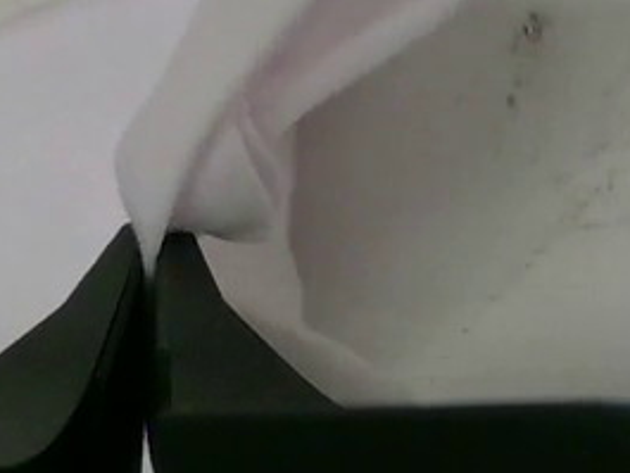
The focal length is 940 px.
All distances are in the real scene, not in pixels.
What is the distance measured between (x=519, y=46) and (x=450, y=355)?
3.18 inches

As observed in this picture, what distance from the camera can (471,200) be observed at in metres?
0.245

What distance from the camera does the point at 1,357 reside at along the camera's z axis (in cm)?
9.3

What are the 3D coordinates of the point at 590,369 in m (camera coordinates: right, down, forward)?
(0.063, 0.030, 0.233)

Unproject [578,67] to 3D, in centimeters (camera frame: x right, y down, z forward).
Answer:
(6.1, -4.0, 22.6)

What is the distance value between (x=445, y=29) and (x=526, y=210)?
0.165 ft

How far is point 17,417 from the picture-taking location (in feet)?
0.251

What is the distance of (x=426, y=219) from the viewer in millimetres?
253

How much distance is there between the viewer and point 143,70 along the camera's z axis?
30.7 centimetres

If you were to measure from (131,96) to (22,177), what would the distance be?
0.067 metres

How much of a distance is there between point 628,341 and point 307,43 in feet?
0.353

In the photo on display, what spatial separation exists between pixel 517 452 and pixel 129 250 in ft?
0.332

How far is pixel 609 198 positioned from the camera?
226 millimetres

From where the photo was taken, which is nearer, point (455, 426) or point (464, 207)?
point (455, 426)

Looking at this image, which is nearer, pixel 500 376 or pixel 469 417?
pixel 469 417

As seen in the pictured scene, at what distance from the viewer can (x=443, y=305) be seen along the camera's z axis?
0.831 feet

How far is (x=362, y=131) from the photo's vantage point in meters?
0.262

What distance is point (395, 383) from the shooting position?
264 millimetres

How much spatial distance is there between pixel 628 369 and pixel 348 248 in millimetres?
78

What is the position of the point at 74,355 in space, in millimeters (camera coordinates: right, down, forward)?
(-24, 12, 92)

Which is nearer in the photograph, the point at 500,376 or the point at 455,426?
the point at 455,426
